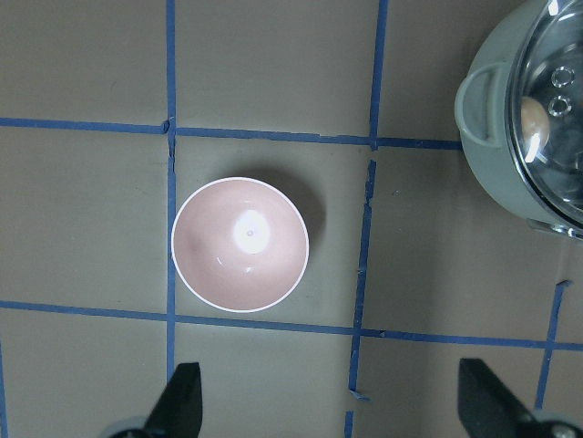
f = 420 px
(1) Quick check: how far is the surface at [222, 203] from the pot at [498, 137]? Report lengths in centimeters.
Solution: about 29.9cm
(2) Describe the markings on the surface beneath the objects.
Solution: Blue lines cross the grey surface to form a grid.
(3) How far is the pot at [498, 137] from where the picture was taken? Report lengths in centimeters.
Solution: about 36.5cm
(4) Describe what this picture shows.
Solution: A pink bowl sits on a grey surface marked with a blue grid, with a pale green pot with a clear lid at the upper right and dark gripper fingers at the bottom edge.
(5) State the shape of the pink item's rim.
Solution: Round
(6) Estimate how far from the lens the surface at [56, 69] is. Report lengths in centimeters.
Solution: about 49.7cm
